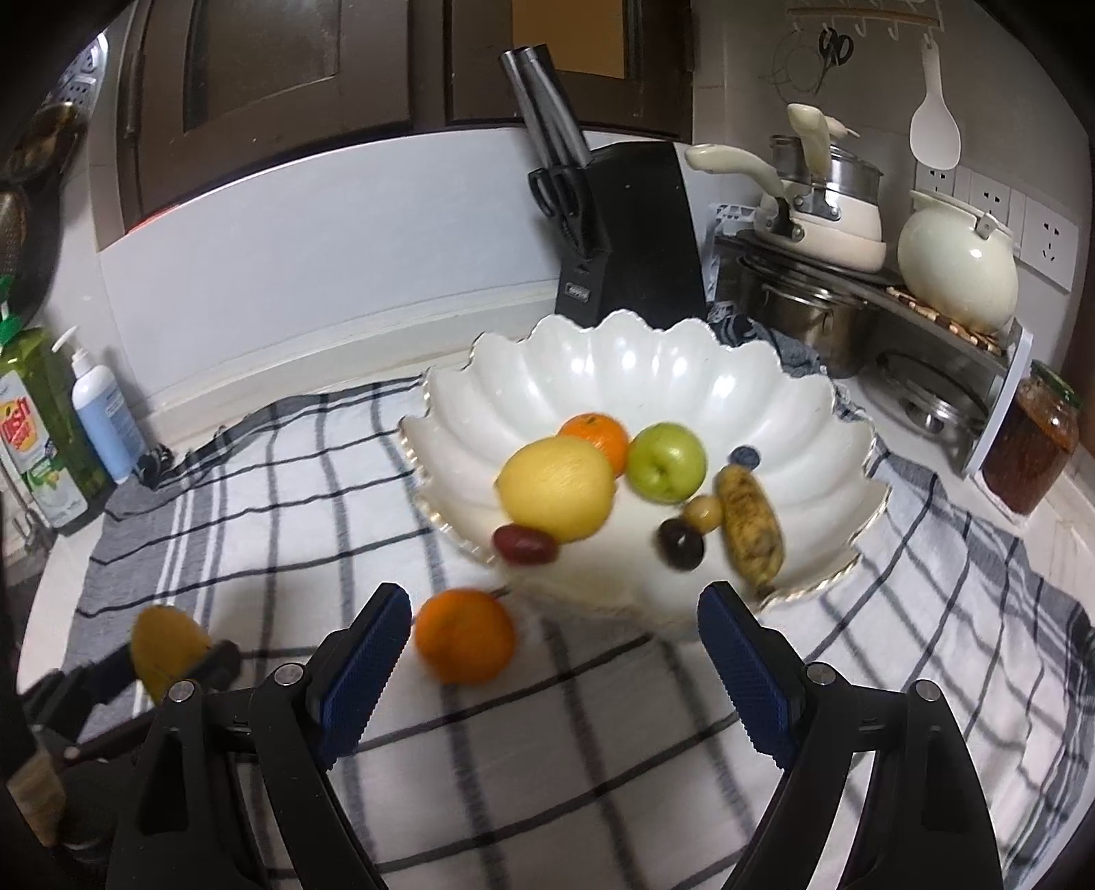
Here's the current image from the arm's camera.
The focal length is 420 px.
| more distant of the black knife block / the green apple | The black knife block |
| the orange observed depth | 165 millimeters |
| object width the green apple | 48 millimeters |
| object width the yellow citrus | 60 millimeters |
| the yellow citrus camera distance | 207 millimeters |
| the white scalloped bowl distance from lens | 343 millimeters |
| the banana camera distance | 206 millimeters |
